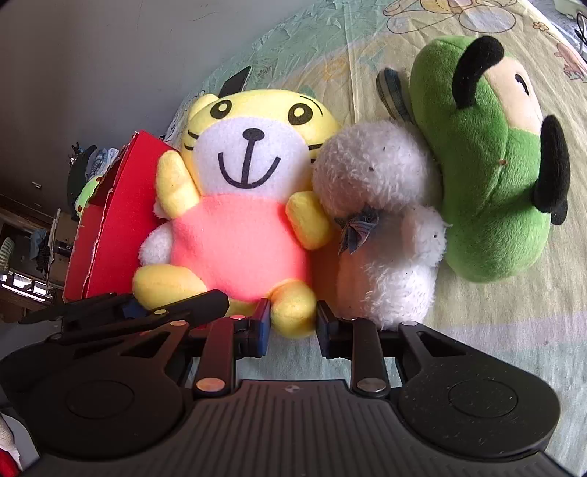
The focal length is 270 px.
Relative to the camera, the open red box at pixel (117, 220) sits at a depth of 20.4 centimetres.
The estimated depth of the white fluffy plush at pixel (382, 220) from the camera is 11.7 centimetres.
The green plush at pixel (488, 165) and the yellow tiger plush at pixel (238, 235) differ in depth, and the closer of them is the green plush.
